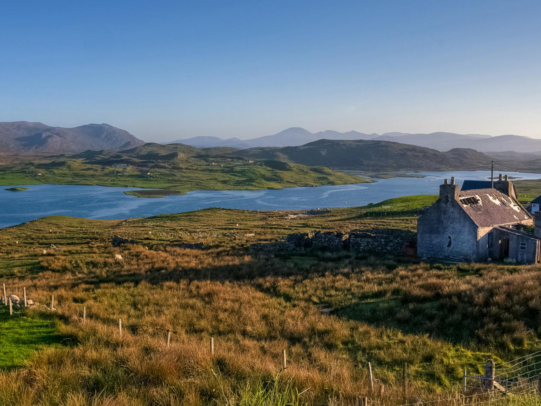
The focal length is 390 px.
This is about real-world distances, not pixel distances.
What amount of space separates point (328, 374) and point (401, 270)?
17770mm

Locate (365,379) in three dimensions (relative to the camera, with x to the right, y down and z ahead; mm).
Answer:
(2183, 4107, 9300)

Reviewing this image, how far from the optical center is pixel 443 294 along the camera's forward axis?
18157 millimetres

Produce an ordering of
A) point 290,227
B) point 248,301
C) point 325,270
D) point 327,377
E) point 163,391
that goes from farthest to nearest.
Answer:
1. point 290,227
2. point 325,270
3. point 248,301
4. point 327,377
5. point 163,391

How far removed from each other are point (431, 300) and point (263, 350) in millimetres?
9461

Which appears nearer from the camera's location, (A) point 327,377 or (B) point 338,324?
(A) point 327,377

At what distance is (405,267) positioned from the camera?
27.1 m

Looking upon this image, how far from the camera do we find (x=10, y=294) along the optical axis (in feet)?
57.9

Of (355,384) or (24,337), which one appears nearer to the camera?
(355,384)

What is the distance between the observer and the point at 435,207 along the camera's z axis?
31.4 metres

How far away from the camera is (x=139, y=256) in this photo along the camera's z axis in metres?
32.4

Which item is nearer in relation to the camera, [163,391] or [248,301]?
[163,391]

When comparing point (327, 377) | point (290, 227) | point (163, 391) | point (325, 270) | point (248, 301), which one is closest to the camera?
point (163, 391)

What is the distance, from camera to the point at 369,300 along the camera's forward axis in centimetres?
1944

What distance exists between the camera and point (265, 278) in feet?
79.3

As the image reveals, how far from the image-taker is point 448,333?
15.0 metres

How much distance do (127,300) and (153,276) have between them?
20.1 ft

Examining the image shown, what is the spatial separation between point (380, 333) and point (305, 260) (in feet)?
51.7

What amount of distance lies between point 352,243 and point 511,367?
23.1 meters

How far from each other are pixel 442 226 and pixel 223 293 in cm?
1917

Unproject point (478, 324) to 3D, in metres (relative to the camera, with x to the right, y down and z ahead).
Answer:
(7.55, 4.45, 15.09)

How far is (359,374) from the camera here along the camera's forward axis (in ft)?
32.8

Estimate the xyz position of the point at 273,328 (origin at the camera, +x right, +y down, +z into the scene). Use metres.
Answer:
(0.07, 4.83, 15.02)
